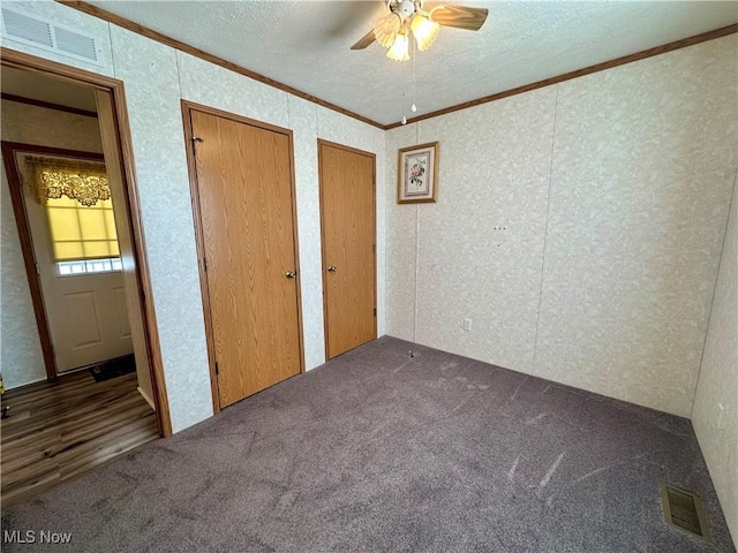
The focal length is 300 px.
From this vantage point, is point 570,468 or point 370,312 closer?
point 570,468

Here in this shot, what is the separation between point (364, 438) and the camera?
1.91m

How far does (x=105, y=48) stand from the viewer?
1.58 m

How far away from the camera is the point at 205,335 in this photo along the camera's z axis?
2.10m

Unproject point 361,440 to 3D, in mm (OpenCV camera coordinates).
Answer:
(-48, 1050, 1889)

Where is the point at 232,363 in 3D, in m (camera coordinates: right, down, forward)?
(-1.05, 0.67, 2.28)

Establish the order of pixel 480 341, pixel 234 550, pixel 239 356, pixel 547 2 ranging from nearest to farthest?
1. pixel 234 550
2. pixel 547 2
3. pixel 239 356
4. pixel 480 341

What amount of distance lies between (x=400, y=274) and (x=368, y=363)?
109cm

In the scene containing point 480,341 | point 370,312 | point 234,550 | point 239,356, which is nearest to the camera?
point 234,550

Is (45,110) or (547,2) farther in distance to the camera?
(45,110)

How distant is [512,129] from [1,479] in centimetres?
411

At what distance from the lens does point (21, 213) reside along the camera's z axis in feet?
8.27

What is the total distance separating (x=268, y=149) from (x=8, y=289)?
2519 mm

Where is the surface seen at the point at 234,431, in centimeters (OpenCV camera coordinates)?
(-91, 105, 200)

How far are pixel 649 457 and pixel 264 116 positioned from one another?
3.38 meters

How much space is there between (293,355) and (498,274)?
6.64 ft

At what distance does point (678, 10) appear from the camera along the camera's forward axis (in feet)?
5.09

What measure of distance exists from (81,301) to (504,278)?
408cm

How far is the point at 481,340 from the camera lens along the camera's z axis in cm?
291

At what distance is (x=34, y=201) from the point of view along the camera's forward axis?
2611 millimetres

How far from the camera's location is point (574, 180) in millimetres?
2252

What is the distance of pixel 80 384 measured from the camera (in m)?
2.66

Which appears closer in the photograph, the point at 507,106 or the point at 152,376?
the point at 152,376
